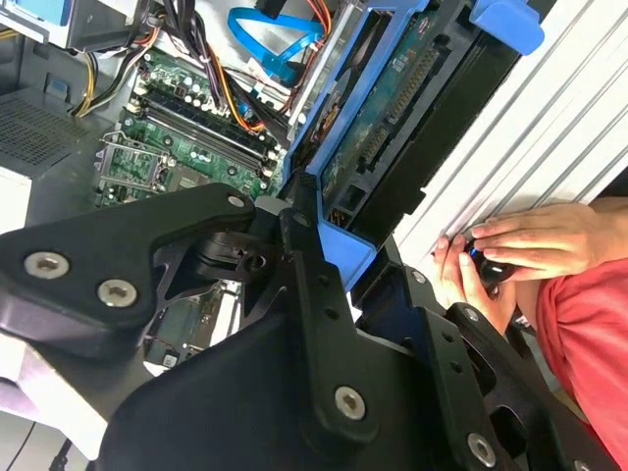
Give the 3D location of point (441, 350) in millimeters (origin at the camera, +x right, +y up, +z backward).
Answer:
(29, -26, -86)

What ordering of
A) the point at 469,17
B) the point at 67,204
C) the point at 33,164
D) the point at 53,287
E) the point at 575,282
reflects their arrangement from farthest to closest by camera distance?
the point at 575,282 → the point at 67,204 → the point at 33,164 → the point at 469,17 → the point at 53,287

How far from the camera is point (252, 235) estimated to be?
11.3 centimetres

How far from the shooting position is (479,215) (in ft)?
1.619

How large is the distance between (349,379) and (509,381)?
5.5 cm

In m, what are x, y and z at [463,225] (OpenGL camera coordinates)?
(0.195, 0.011, -0.501)

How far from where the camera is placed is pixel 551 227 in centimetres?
44.4

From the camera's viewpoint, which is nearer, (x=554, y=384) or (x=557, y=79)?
(x=557, y=79)

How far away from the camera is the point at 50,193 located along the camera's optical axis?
336mm

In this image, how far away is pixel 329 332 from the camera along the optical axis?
2.94 inches

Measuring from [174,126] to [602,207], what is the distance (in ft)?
1.681

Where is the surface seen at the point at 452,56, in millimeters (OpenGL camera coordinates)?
(37, 47, -101)

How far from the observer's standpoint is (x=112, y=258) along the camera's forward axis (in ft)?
0.234

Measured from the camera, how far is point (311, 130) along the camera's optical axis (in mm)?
202

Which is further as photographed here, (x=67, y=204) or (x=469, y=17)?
(x=67, y=204)

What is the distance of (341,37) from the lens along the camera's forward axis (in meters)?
0.254

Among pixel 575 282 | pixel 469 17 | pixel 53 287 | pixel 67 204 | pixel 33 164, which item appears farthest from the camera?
pixel 575 282

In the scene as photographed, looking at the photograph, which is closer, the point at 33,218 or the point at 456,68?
the point at 456,68

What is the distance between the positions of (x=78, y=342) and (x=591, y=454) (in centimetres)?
10.3

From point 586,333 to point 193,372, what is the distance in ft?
2.411

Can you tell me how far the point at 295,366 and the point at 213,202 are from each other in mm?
51

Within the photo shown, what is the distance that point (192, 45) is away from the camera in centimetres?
32.3

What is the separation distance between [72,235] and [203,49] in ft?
0.970
